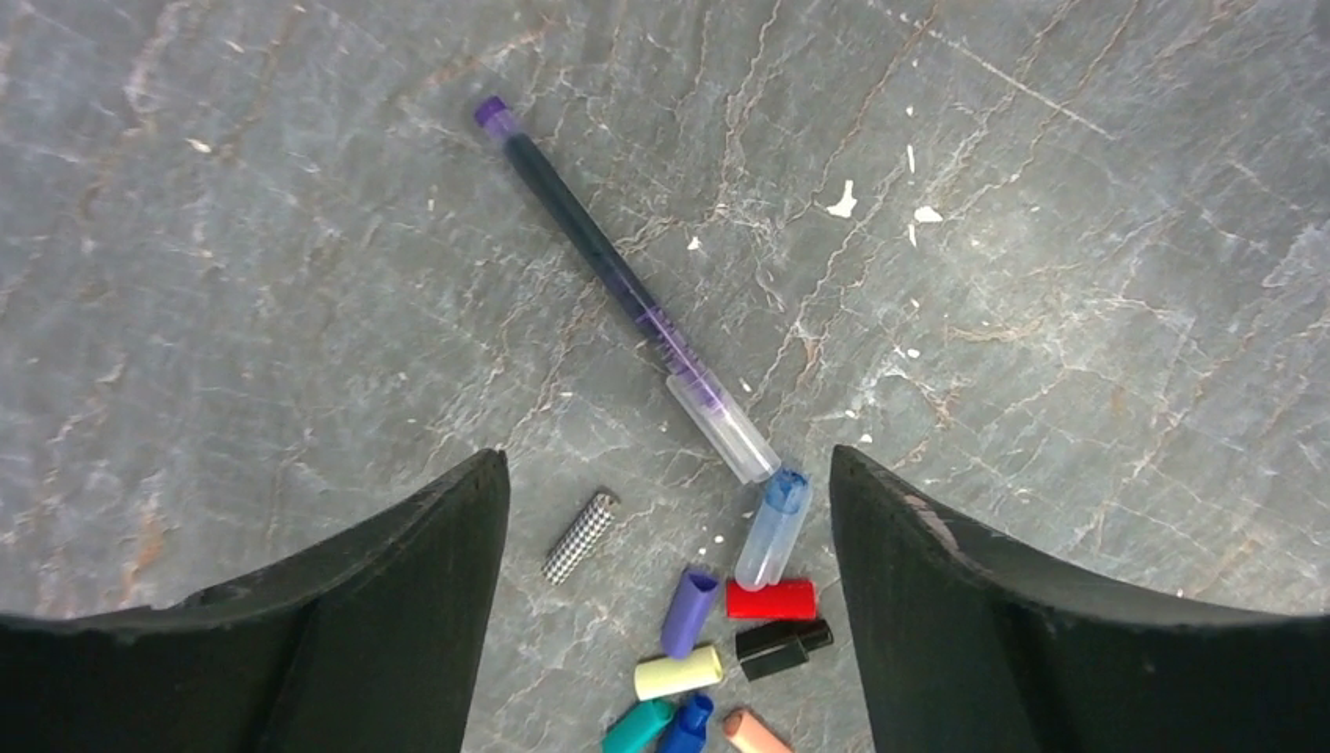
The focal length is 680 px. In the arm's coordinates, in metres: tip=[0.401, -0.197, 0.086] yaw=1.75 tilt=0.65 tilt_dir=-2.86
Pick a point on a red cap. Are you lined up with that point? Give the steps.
Red cap: at (788, 600)
Going straight down, the gripper lands at: (684, 389)
Error right in the picture ≈ 0.035 m
Error up in the picture ≈ -0.074 m
Picture right, in the arm's axes = (cos(yaw), sin(yaw)) = (cos(1.75), sin(1.75)) = (-0.178, 0.984)
Picture up, in the arm's axes = (-sin(yaw), cos(yaw)) = (-0.984, -0.178)
Move = error right * picture right + error up * picture up = 0.035 * (-0.178, 0.984) + (-0.074) * (-0.984, -0.178) = (0.067, 0.048) m
Target = tip + move = (0.401, -0.197) + (0.067, 0.048) = (0.468, -0.149) m
Distance to move = sqrt(0.067^2 + 0.048^2) = 0.082 m
Lined up (within 0.02 m)? 0.082 >= 0.02, so no
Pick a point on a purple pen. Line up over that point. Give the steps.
Purple pen: at (700, 392)
Going straight down, the gripper lands at: (684, 389)
Error right in the picture ≈ 0.005 m
Error up in the picture ≈ -0.001 m
Picture right, in the arm's axes = (cos(yaw), sin(yaw)) = (cos(1.75), sin(1.75)) = (-0.178, 0.984)
Picture up, in the arm's axes = (-sin(yaw), cos(yaw)) = (-0.984, -0.178)
Move = error right * picture right + error up * picture up = 0.005 * (-0.178, 0.984) + (-0.001) * (-0.984, -0.178) = (0.000, 0.005) m
Target = tip + move = (0.401, -0.197) + (0.000, 0.005) = (0.401, -0.192) m
Distance to move = sqrt(0.000^2 + 0.005^2) = 0.005 m
Lined up before moving (within 0.02 m)? 0.005 < 0.02, so yes
